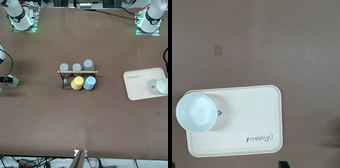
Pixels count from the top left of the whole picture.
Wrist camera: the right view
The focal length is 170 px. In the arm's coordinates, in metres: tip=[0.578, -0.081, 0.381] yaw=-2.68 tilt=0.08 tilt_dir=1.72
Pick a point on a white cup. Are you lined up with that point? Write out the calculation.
White cup: pixel (197, 111)
Going straight down, the gripper lands at: (238, 99)
Offset right in the image ≈ -0.127 m
Offset up in the image ≈ -0.034 m
Image right, in the arm's axes = (cos(yaw), sin(yaw)) = (cos(-2.68), sin(-2.68)) = (-0.895, -0.445)
Image up, in the arm's axes = (-sin(yaw), cos(yaw)) = (0.445, -0.895)
Move = offset right × image right + offset up × image up = -0.127 × (-0.895, -0.445) + (-0.034) × (0.445, -0.895) = (0.099, 0.087) m
New position = tip + move = (0.578, -0.081) + (0.099, 0.087) = (0.677, 0.006) m
Distance to move = √(0.099² + 0.087²) = 0.132 m
Lined up (within 0.02 m)? 0.132 ≥ 0.02, so no
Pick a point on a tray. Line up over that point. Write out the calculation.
Tray: pixel (246, 120)
Going straight down, the gripper lands at: (238, 99)
Offset right in the image ≈ 0.025 m
Offset up in the image ≈ -0.069 m
Image right, in the arm's axes = (cos(yaw), sin(yaw)) = (cos(-2.68), sin(-2.68)) = (-0.895, -0.445)
Image up, in the arm's axes = (-sin(yaw), cos(yaw)) = (0.445, -0.895)
Move = offset right × image right + offset up × image up = 0.025 × (-0.895, -0.445) + (-0.069) × (0.445, -0.895) = (-0.053, 0.051) m
New position = tip + move = (0.578, -0.081) + (-0.053, 0.051) = (0.525, -0.030) m
Distance to move = √((-0.053)² + 0.051²) = 0.074 m
Lined up to begin with (within 0.02 m)? 0.074 ≥ 0.02, so no
